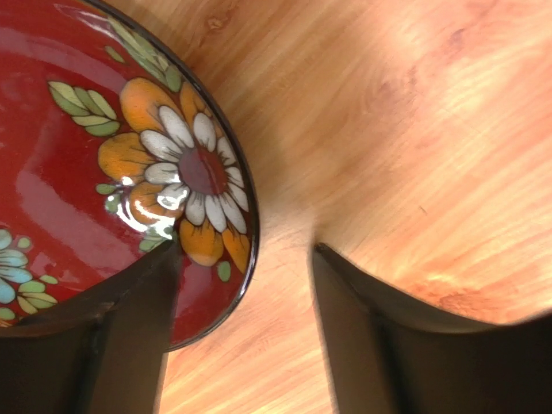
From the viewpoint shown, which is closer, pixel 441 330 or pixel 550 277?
pixel 441 330

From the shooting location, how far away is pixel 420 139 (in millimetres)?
127

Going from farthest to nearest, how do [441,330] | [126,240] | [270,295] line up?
[270,295], [126,240], [441,330]

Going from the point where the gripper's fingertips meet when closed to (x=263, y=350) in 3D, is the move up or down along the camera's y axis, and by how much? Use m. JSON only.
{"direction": "down", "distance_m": 0.056}

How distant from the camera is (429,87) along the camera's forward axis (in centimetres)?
11.8

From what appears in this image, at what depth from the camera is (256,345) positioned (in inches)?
7.40

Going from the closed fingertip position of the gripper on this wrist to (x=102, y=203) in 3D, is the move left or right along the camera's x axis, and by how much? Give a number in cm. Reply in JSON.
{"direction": "left", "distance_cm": 5.4}

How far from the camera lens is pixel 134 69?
4.25 inches

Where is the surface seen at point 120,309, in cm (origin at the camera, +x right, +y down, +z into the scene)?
(-3.5, 2.3, 8.0)

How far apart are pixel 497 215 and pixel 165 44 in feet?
0.425

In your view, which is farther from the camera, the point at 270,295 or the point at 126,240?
the point at 270,295

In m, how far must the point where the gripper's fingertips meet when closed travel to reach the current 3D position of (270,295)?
0.033

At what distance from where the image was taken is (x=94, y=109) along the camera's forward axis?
120 mm

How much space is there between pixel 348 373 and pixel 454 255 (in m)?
0.077

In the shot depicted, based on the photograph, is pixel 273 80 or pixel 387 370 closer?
pixel 387 370

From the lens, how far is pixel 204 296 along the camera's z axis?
0.149m

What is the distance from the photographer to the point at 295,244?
0.502 feet

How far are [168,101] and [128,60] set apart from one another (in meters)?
0.016

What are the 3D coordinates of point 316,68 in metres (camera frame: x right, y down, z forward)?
(0.012, -0.043, 0.118)

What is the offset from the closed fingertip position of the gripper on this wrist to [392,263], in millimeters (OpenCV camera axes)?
(60, 6, 5)

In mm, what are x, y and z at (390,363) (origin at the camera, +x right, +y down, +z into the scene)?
(20, 28, 68)

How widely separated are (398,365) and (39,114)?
13.3cm

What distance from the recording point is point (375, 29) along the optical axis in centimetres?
11.1

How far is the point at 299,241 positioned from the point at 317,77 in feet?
0.212

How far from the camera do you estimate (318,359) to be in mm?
189

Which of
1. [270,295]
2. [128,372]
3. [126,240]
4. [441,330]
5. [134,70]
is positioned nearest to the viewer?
[441,330]
